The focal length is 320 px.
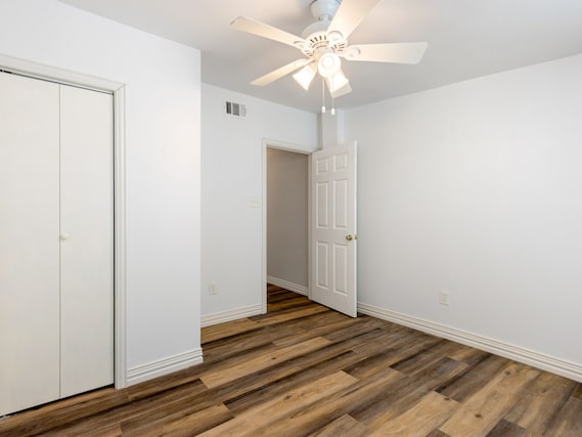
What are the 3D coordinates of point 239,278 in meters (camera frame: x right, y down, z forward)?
(-0.58, 0.68, 3.58)

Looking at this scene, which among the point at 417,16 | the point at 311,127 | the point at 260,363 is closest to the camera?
the point at 417,16

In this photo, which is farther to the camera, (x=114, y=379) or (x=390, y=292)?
(x=390, y=292)

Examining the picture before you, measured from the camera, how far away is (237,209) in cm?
355

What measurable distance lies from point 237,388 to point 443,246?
7.59 ft

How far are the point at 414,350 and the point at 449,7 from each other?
2.59 m

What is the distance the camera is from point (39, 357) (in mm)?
1867

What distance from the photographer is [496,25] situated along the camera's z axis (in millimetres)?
2105

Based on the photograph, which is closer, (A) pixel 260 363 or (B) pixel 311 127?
(A) pixel 260 363

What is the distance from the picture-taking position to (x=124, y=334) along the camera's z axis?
2.14 meters

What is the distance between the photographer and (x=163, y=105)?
2.30 m

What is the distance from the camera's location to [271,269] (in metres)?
5.32

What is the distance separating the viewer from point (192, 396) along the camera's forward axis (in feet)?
6.78

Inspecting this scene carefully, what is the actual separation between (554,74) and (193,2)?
8.91 ft

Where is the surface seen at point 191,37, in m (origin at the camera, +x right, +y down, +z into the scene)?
(-0.71, -1.29, 2.26)

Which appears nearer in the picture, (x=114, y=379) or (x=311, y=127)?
(x=114, y=379)

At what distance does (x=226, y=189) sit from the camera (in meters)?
3.46

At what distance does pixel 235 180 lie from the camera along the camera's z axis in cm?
352

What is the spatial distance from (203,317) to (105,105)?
2.16 metres

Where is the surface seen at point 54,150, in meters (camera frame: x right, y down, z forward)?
(-1.44, -0.41, 1.89)

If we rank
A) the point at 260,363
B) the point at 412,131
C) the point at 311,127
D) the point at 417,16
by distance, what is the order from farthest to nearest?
the point at 311,127 → the point at 412,131 → the point at 260,363 → the point at 417,16

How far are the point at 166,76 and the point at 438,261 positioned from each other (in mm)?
2958

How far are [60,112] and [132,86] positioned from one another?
1.56 ft
